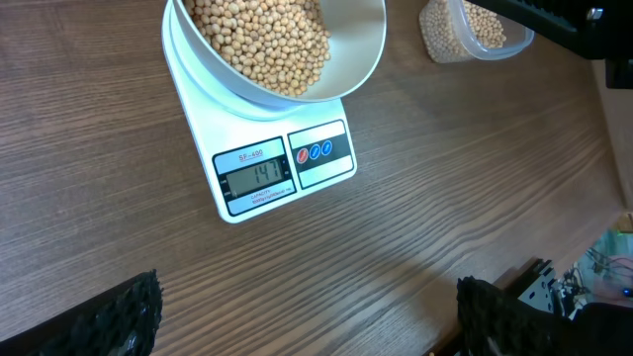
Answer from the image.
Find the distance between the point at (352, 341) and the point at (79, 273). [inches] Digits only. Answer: 10.2
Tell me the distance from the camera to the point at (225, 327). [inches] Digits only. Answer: 11.0
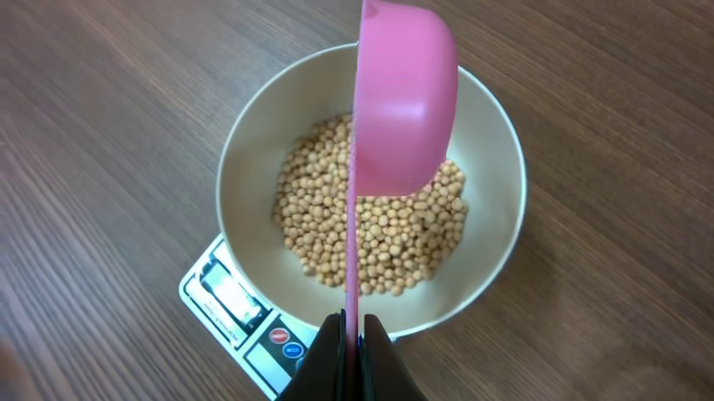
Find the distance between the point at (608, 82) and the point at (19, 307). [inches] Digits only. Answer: 21.2
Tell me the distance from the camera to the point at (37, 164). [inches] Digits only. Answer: 13.7
